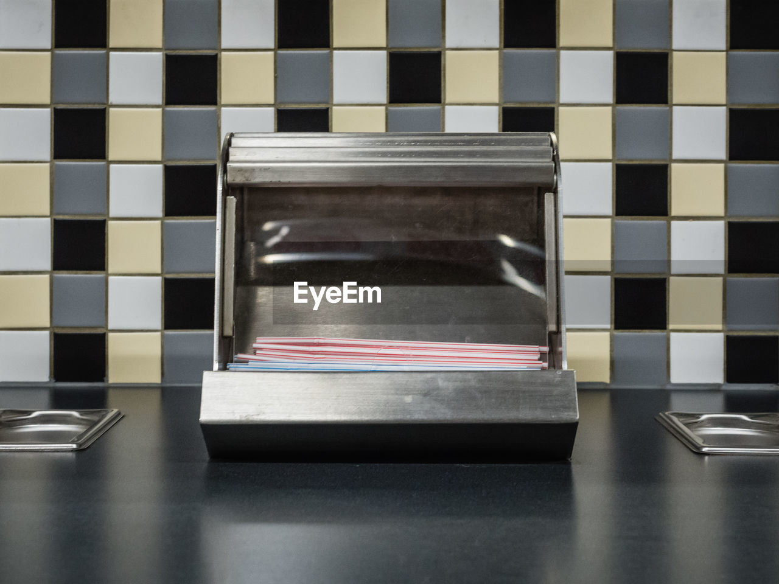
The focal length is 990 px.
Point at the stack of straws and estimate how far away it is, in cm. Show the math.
Pixel: (384, 355)
Endpoints: (237, 355), (548, 350)
Size in pixels = √((548 − 237)² + (355 − 350)²) = 311 px
Actual size ≈ 21.7 cm
Distance from the camera = focal length × actual size ÷ size in pixels = 990 × 21.7 ÷ 311 = 69.1 cm
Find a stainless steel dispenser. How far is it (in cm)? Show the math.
Pixel: (428, 280)
Endpoints: (216, 286), (562, 302)
Size in pixels = √((562 − 216)² + (302 − 286)²) = 346 px
Actual size ≈ 25.2 cm
Distance from the camera = focal length × actual size ÷ size in pixels = 990 × 25.2 ÷ 346 = 72.1 cm
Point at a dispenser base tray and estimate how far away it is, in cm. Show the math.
Pixel: (390, 417)
Endpoints: (200, 413), (577, 417)
Size in pixels = √((577 − 200)² + (417 − 413)²) = 377 px
Actual size ≈ 25.1 cm
Distance from the camera = focal length × actual size ÷ size in pixels = 990 × 25.1 ÷ 377 = 65.9 cm
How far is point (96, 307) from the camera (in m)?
0.943
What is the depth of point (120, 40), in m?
0.940
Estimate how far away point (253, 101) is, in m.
0.942
